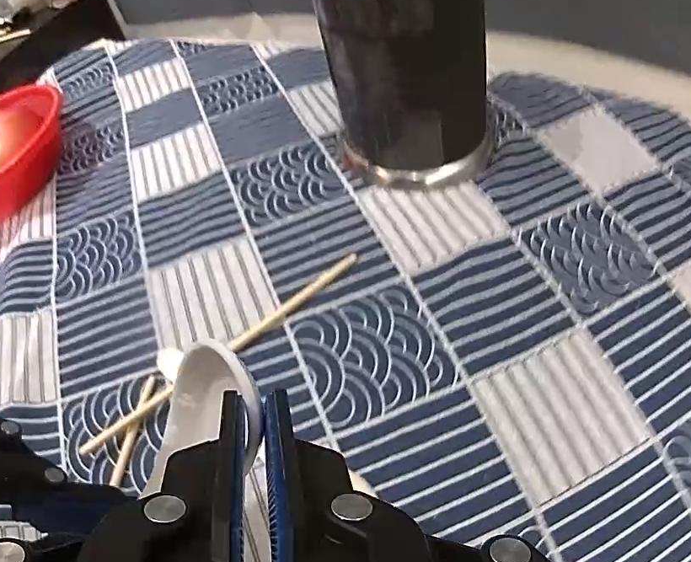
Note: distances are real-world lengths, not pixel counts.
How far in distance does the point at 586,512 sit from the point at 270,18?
559 millimetres

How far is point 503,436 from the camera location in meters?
0.235

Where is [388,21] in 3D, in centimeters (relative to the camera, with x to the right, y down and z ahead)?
(2.8, -13.6, 25.0)

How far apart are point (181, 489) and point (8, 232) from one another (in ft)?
1.318

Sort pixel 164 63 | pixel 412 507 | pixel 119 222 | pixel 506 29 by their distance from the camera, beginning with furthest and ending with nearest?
pixel 164 63 → pixel 506 29 → pixel 119 222 → pixel 412 507

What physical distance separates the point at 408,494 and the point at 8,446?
0.170 m

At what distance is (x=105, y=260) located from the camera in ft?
1.109

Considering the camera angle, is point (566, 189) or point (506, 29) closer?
point (566, 189)

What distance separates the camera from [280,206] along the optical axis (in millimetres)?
347

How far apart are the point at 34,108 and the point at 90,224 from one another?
0.170 meters

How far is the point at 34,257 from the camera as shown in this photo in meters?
0.344

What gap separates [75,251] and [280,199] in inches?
6.27

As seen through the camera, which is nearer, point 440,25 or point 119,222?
point 440,25

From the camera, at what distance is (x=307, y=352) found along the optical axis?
27.6 cm

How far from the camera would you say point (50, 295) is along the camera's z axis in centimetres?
32.4

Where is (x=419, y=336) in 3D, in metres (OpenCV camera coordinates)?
(0.040, 0.029, 0.274)

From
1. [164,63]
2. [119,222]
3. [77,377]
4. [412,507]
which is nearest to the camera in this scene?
[412,507]

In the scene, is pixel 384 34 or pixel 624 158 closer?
pixel 384 34

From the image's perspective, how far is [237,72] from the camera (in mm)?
472

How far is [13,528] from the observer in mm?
220

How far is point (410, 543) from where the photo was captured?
0.243 ft

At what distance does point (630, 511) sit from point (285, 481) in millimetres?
200

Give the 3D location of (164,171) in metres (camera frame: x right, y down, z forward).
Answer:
(-0.143, -0.089, 0.391)
